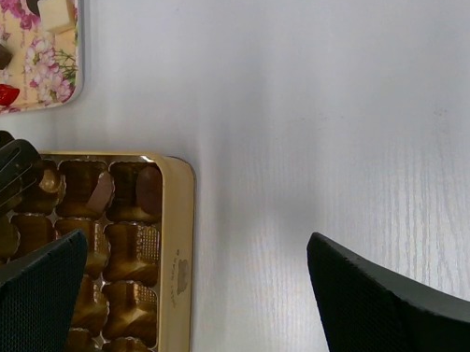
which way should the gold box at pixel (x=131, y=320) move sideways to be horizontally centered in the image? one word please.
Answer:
right
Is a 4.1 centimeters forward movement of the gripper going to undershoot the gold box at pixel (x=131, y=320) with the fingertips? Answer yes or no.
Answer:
no
